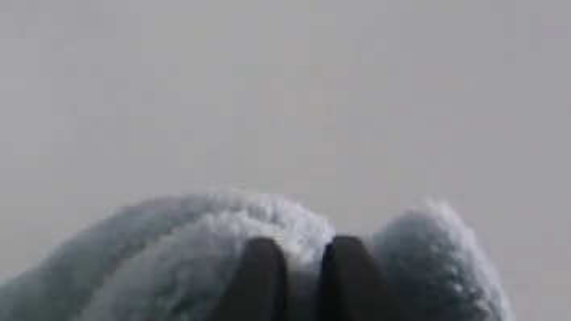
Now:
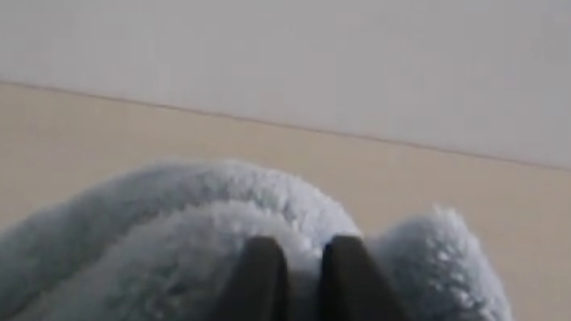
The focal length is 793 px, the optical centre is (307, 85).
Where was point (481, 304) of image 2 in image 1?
moved
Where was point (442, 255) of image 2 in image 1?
moved
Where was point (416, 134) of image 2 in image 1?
out of view
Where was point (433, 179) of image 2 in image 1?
out of view
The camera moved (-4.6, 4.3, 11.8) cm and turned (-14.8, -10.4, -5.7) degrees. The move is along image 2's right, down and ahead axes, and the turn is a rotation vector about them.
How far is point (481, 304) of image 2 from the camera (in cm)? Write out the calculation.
In image 1: it moved, so can't triangulate
Depth by eye ≈ 11.1 cm
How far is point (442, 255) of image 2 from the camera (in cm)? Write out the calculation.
In image 1: it moved, so can't triangulate
Depth by eye ≈ 11.5 cm
